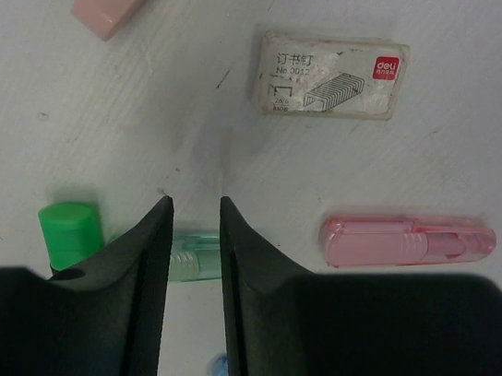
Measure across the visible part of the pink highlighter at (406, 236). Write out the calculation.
Real span ~ 2.6 cm
Endpoints: (406, 214), (408, 265)
Span in the image = sqrt((408 - 406)**2 + (265 - 214)**2) = 51 px
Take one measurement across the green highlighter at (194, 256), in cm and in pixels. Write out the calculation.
Real span ~ 2.6 cm
Endpoints: (194, 229), (195, 280)
Span in the image = sqrt((195 - 194)**2 + (280 - 229)**2) = 51 px
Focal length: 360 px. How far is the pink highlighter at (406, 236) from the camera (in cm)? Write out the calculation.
Depth = focal length * real span / span in the image = 360 * 2.6 / 51 = 18.4 cm
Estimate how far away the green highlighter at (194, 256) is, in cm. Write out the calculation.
Depth = focal length * real span / span in the image = 360 * 2.6 / 51 = 18.4 cm
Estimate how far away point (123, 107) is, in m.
0.16
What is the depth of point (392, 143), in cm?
16.5
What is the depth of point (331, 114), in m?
0.14
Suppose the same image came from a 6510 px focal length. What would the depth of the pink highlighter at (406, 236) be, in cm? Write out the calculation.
Depth = focal length * real span / span in the image = 6510 * 2.6 / 51 = 331.9 cm
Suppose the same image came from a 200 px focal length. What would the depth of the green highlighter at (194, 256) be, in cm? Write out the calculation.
Depth = focal length * real span / span in the image = 200 * 2.6 / 51 = 10.2 cm
